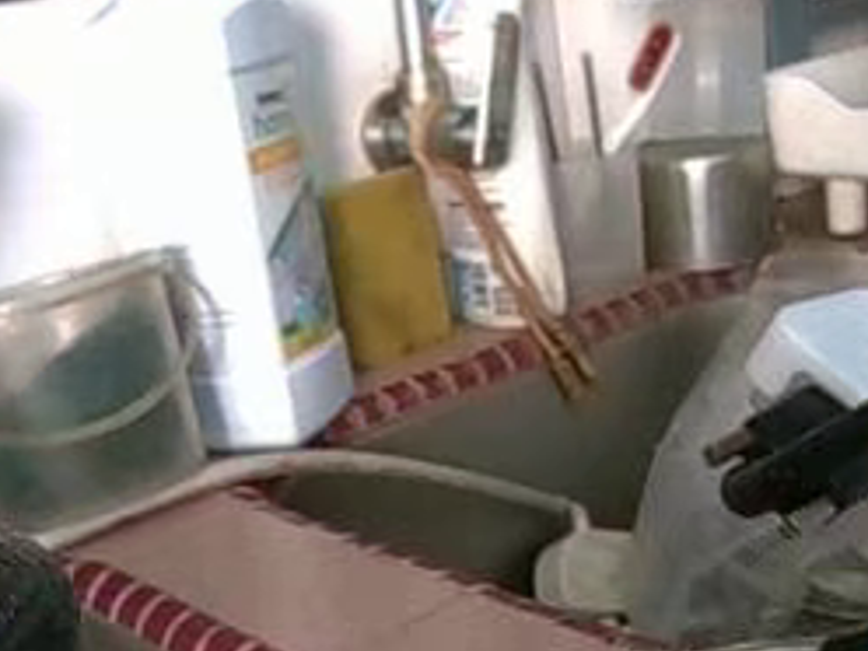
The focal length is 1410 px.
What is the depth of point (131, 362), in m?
0.55
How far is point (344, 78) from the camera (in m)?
0.73
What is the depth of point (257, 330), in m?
0.61
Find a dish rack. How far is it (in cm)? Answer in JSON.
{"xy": [841, 134], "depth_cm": 78.6}
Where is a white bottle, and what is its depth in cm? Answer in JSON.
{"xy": [194, 71], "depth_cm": 57.3}
